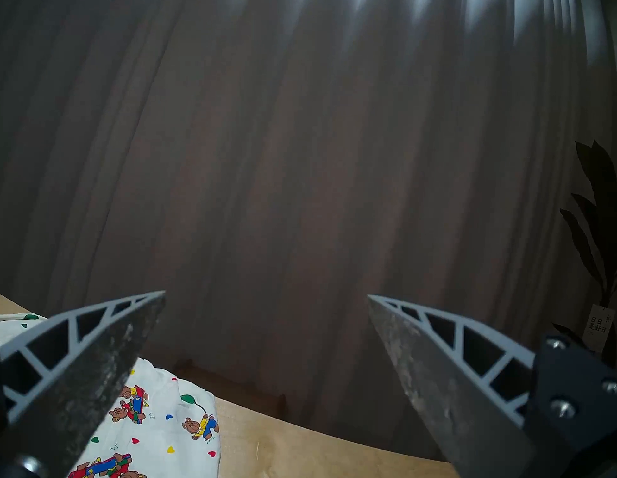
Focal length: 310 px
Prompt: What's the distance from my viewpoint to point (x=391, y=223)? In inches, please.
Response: 41.3 inches

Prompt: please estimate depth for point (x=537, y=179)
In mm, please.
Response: 1043 millimeters

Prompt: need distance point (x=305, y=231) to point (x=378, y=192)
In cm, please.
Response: 28.1 centimeters

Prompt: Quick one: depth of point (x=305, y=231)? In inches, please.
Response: 42.7 inches

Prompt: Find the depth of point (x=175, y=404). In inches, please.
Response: 15.4 inches

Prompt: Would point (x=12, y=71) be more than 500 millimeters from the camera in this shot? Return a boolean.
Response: true

